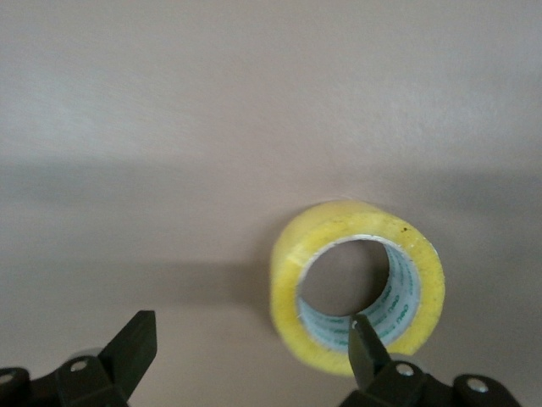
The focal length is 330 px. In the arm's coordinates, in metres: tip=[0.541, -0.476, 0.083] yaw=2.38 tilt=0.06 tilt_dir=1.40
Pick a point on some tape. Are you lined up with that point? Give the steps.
Tape: pixel (403, 315)
Going straight down, the gripper lands at: (256, 273)
Offset right in the image ≈ 0.097 m
Offset up in the image ≈ -0.018 m
Image right, in the arm's axes = (cos(yaw), sin(yaw)) = (cos(2.38), sin(2.38)) = (-0.724, 0.690)
Image up, in the arm's axes = (-sin(yaw), cos(yaw)) = (-0.690, -0.724)
Move = offset right × image right + offset up × image up = 0.097 × (-0.724, 0.690) + (-0.018) × (-0.690, -0.724) = (-0.058, 0.080) m
Target = tip + move = (0.541, -0.476) + (-0.058, 0.080) = (0.483, -0.396) m
Distance to move = √((-0.058)² + 0.080²) = 0.099 m
Lined up (within 0.02 m)? 0.099 ≥ 0.02, so no
